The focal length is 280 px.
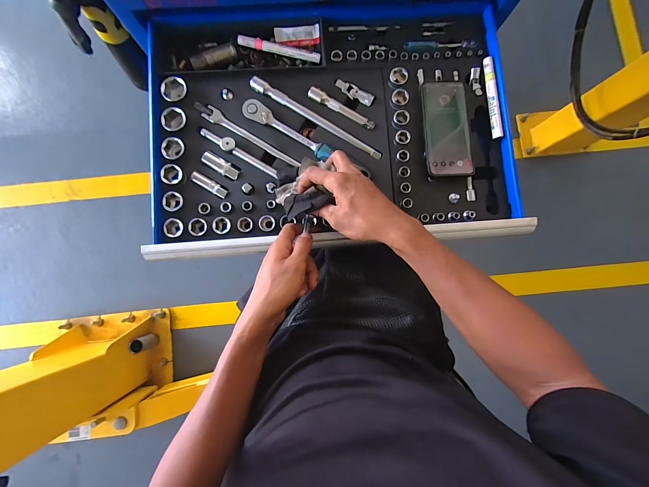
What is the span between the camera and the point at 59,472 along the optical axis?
1.082 metres

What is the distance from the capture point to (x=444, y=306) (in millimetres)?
350

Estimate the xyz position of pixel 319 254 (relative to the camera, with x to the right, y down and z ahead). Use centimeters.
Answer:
(-1.0, 2.2, 54.9)

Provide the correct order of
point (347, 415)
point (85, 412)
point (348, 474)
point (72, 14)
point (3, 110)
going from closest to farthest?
point (348, 474) < point (347, 415) < point (72, 14) < point (85, 412) < point (3, 110)

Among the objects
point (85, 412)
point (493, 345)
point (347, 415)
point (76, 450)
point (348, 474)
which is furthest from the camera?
point (76, 450)

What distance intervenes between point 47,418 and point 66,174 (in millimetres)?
1214

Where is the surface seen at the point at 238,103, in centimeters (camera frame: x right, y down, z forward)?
(-14.4, -23.3, 46.7)

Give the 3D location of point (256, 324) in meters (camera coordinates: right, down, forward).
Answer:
(-0.080, 0.096, 0.330)

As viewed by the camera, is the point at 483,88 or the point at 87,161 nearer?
the point at 483,88

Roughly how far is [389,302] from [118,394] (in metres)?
1.138

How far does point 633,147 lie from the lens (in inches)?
44.35

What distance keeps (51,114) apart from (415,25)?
1.781 metres

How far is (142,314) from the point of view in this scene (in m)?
1.216

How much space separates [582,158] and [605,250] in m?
0.603

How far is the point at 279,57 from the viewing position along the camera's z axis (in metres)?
0.486

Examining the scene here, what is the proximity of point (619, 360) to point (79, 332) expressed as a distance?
2536 millimetres

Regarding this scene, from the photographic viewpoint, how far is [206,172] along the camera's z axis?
0.460 m

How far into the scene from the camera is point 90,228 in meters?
1.308

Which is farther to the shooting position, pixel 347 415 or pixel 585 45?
pixel 585 45

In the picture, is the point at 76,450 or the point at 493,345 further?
the point at 76,450

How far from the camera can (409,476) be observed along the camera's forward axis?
0.193 metres

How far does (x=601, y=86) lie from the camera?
0.936 metres

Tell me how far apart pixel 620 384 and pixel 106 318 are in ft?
8.367
